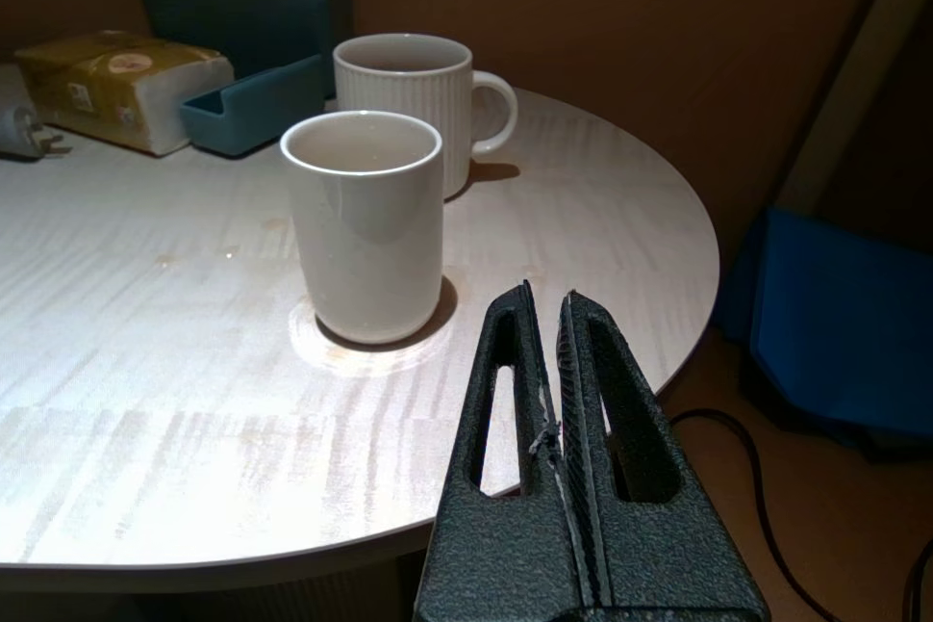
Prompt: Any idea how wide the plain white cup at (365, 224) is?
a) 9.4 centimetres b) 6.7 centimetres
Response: b)

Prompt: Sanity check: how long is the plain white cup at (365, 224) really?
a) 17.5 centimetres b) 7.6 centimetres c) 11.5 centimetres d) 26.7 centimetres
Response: c)

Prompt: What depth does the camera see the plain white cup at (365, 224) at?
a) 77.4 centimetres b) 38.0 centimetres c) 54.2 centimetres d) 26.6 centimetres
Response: d)

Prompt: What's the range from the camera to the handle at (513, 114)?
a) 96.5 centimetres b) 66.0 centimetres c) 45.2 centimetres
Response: c)

